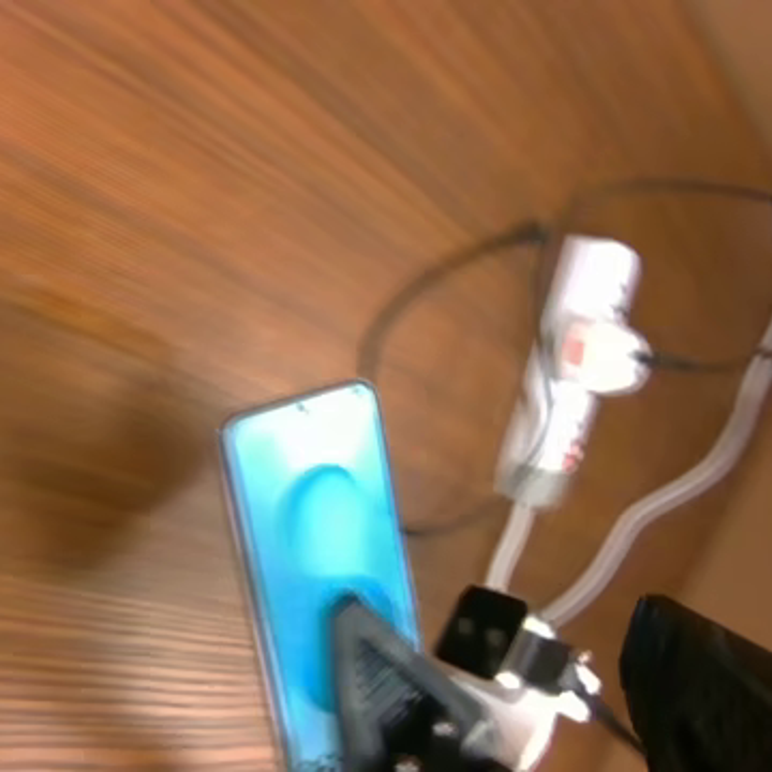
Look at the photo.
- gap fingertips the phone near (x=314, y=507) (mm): 156
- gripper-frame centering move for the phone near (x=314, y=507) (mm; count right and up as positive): 10, -77
